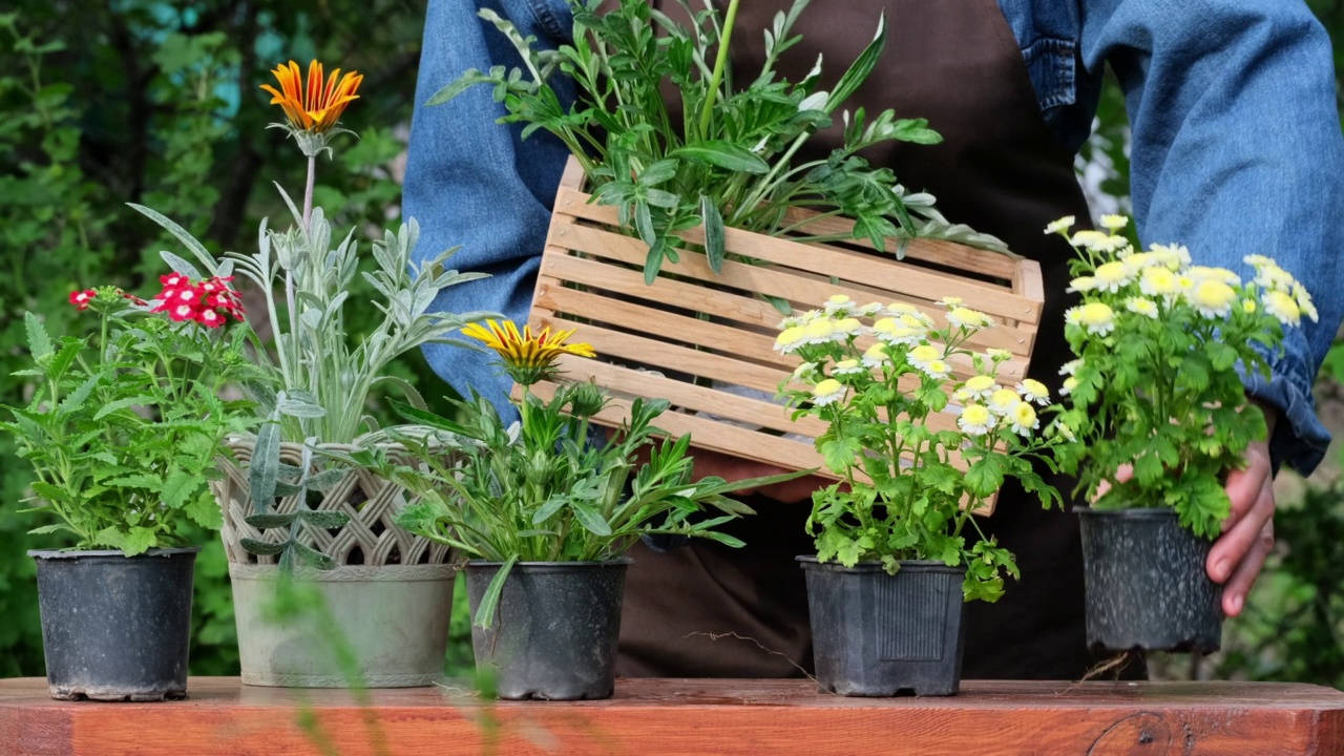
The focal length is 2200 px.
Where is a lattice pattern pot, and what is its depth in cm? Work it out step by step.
Pixel: (345, 499)
Edge pixels: (211, 488), (447, 548)
Apparent size = sqrt((447 - 211)^2 + (548 - 488)^2) = 244 px
Physical size ≈ 14.3 cm
Depth = focal length * physical size / apparent size = 2200 * 14.3 / 244 = 128.9 cm
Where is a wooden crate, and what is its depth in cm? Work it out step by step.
Pixel: (743, 320)
Edge pixels: (529, 320), (1037, 316)
Apparent size = sqrt((1037 - 529)^2 + (320 - 316)^2) = 508 px
Physical size ≈ 31.5 cm
Depth = focal length * physical size / apparent size = 2200 * 31.5 / 508 = 136.4 cm
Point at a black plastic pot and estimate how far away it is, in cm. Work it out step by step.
Pixel: (886, 627)
Edge pixels: (811, 612), (963, 642)
Apparent size = sqrt((963 - 811)^2 + (642 - 612)^2) = 155 px
Physical size ≈ 8.7 cm
Depth = focal length * physical size / apparent size = 2200 * 8.7 / 155 = 123.5 cm
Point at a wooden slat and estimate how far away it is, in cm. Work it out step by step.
Pixel: (839, 263)
Edge pixels: (557, 202), (1036, 307)
Apparent size = sqrt((1036 - 557)^2 + (307 - 202)^2) = 490 px
Physical size ≈ 30.5 cm
Depth = focal length * physical size / apparent size = 2200 * 30.5 / 490 = 136.9 cm
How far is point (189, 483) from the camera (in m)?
1.223
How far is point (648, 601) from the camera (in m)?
1.617
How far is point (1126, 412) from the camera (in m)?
1.258
